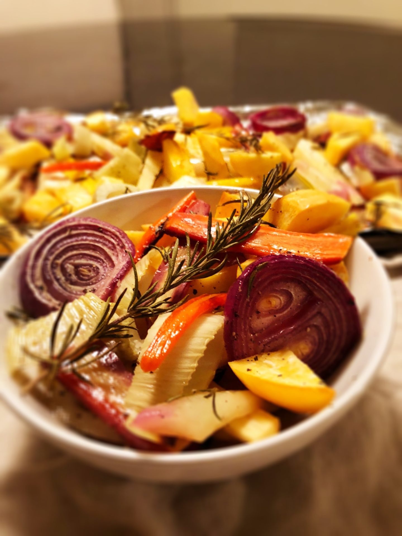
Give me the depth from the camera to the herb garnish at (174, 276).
around 23.6 cm
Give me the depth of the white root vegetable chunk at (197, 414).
around 20.6 cm
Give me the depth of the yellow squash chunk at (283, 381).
around 21.0 cm
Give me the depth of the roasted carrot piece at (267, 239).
around 24.9 cm
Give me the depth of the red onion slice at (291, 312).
around 23.2 cm
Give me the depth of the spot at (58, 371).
around 21.3 cm
